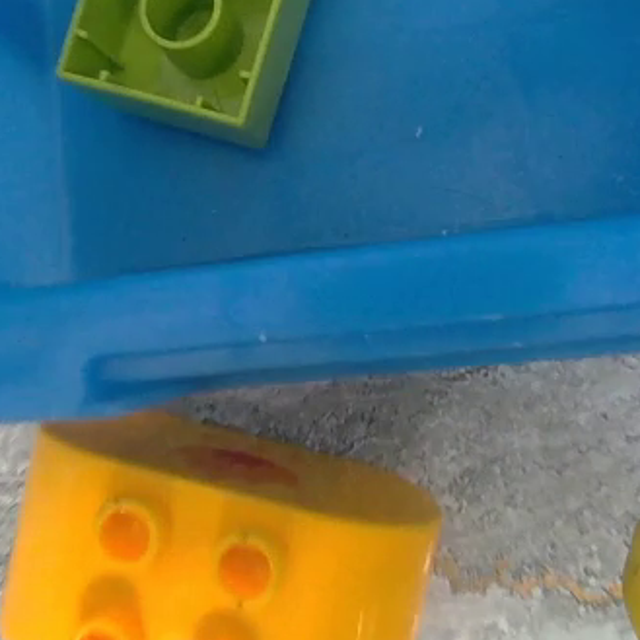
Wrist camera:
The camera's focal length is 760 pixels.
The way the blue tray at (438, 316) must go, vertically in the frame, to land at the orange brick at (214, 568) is down.
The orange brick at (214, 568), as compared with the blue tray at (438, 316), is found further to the left in the image.
